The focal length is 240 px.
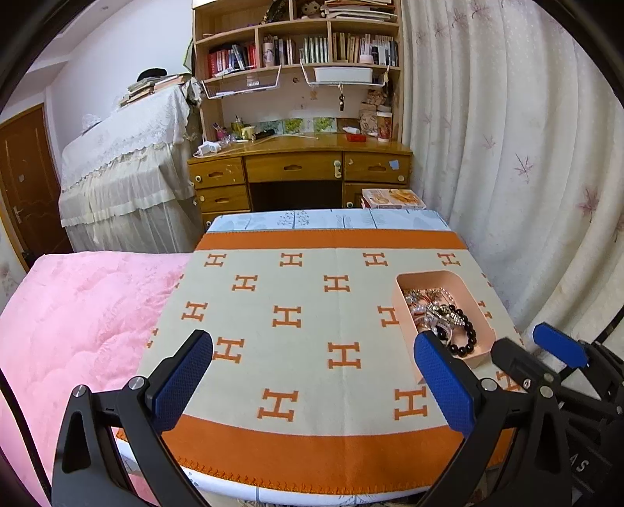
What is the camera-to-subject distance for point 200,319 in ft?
1.247

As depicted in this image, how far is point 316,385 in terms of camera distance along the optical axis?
0.948ft

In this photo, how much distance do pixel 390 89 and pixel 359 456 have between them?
164.9 cm

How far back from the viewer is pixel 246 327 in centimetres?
36.9

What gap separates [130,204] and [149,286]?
3.029 feet

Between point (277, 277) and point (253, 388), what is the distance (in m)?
0.221

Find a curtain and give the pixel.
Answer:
[526,155]

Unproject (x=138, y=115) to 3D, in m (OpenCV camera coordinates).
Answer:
(-1.089, -0.948, 0.997)

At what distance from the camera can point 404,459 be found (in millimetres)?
197

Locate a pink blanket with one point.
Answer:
(77, 312)

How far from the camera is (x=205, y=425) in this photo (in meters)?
0.240

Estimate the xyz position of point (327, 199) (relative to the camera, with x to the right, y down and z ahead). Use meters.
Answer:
(0.095, -0.368, 1.304)

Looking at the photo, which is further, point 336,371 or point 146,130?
point 146,130

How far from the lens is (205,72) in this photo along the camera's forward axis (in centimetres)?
101.0

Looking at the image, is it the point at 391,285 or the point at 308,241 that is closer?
the point at 391,285

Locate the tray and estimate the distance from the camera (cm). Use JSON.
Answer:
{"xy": [405, 309], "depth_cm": 32.7}

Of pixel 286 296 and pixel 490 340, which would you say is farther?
pixel 286 296

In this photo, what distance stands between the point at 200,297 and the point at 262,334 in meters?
0.157

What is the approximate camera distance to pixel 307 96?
4.274ft

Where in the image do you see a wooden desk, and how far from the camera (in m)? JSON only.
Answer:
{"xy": [300, 166], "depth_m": 1.111}

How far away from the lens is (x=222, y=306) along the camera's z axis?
40.5 centimetres
